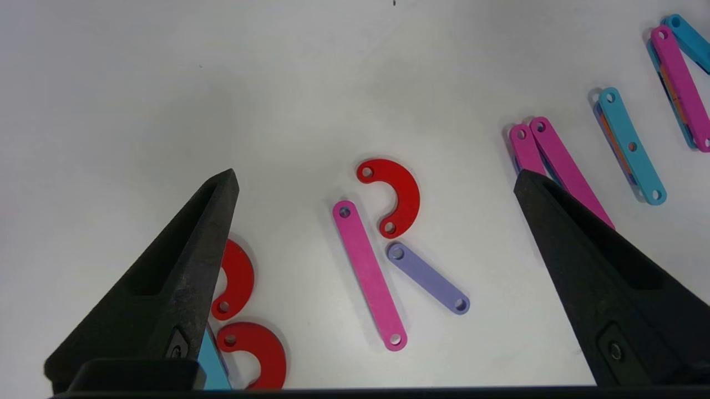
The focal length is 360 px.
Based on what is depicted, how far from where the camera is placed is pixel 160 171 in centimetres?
28.8

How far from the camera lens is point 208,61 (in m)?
0.297

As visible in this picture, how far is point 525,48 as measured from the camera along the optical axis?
332 mm

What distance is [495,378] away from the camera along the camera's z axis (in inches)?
12.36

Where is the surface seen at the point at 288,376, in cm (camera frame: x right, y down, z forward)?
(-5.2, 14.8, 29.3)

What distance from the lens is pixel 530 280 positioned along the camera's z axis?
32.2 cm

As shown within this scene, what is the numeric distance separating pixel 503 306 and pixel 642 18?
1.024 feet

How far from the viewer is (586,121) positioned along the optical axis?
1.100 ft

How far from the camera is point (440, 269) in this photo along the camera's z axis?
313 millimetres

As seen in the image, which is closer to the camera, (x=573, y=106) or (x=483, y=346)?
(x=483, y=346)

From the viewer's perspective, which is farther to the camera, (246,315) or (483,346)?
(483,346)

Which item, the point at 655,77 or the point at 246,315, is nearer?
the point at 246,315

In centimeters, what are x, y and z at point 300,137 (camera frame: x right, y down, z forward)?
(-4.3, -5.0, 30.3)

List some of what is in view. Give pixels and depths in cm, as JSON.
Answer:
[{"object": "purple strip", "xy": [428, 277], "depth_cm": 30.5}, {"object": "pink strip", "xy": [368, 274], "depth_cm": 29.3}]

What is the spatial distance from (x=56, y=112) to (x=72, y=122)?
0.046ft

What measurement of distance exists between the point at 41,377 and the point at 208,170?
200 mm

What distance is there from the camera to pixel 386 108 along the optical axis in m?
0.313

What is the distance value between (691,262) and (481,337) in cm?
22.4
